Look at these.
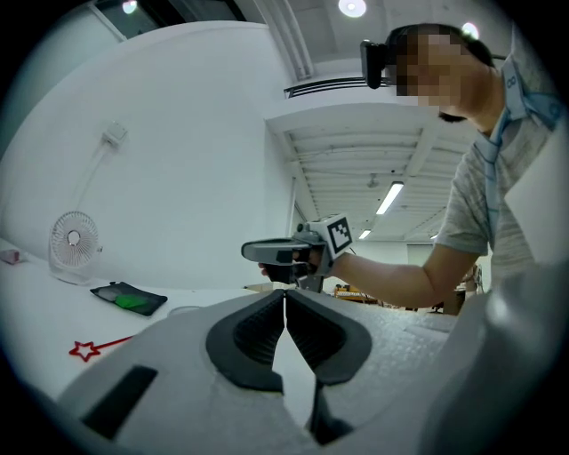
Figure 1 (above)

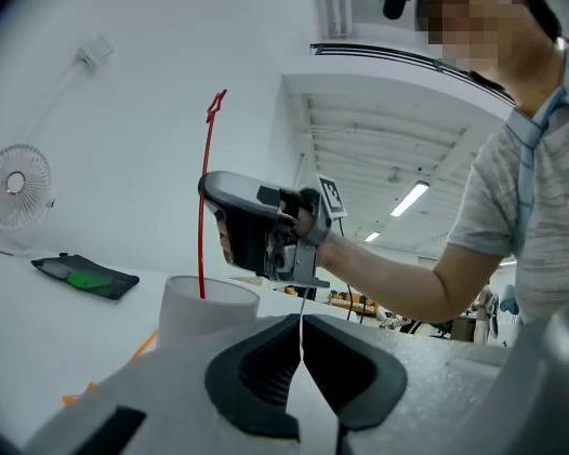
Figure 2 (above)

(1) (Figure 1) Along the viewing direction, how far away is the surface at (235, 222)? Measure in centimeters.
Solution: Maybe 92.1 cm.
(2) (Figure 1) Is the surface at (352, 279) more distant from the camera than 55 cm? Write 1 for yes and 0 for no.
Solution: 0
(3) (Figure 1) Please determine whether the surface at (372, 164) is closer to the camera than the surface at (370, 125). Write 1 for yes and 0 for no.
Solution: 0
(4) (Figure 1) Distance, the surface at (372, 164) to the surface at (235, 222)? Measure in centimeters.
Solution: Roughly 222.5 cm in a straight line.
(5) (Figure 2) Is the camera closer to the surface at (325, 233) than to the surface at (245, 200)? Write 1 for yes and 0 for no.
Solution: 0
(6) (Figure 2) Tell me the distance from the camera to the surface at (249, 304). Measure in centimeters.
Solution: It's roughly 11.2 cm from the lens.
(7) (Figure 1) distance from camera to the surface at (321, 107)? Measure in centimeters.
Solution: 105.2 cm or so.
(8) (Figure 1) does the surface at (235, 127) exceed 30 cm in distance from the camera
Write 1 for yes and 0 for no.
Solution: 1
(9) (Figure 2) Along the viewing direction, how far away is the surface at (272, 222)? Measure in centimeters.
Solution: Roughly 18.1 cm from the viewpoint.
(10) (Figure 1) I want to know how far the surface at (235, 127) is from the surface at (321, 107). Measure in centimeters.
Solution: ~87.6 cm
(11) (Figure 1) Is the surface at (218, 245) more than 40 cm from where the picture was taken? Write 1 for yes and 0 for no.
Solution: 1
